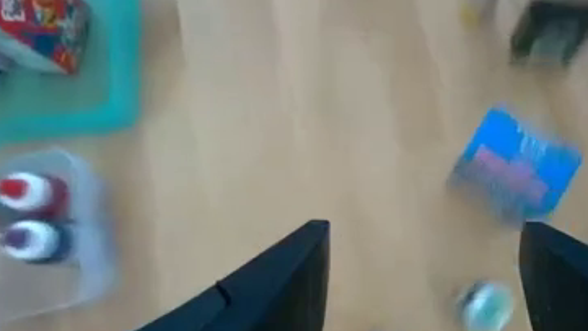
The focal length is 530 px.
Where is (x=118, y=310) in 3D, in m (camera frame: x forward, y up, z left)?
(0.488, -0.126, 0.150)

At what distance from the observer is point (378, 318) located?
450mm

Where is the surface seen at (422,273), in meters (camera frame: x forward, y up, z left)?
(0.453, -0.094, -0.113)

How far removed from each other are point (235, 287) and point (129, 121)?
468 millimetres

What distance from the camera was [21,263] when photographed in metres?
0.51

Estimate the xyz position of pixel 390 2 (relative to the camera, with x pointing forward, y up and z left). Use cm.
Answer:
(51.4, 16.2, -9.6)

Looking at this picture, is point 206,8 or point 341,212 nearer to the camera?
point 341,212

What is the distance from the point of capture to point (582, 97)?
1.520 feet

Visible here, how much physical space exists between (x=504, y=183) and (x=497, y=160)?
2.1cm

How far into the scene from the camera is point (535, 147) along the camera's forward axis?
13.25 inches

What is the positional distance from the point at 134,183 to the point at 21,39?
5.87 inches

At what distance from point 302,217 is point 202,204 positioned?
92mm

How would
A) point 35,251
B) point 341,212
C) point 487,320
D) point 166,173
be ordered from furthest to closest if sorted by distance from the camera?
point 166,173
point 341,212
point 35,251
point 487,320

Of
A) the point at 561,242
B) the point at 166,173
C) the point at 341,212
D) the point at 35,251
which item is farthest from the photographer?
the point at 166,173

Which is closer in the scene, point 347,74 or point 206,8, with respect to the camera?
point 347,74

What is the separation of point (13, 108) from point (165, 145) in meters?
0.15

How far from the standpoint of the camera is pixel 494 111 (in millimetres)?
353

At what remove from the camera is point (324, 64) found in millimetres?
510

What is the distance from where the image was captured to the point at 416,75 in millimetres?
493

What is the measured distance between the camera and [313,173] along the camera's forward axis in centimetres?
48.8

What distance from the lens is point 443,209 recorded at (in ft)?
1.51

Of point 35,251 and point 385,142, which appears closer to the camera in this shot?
point 35,251

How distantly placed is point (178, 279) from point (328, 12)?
0.29 metres
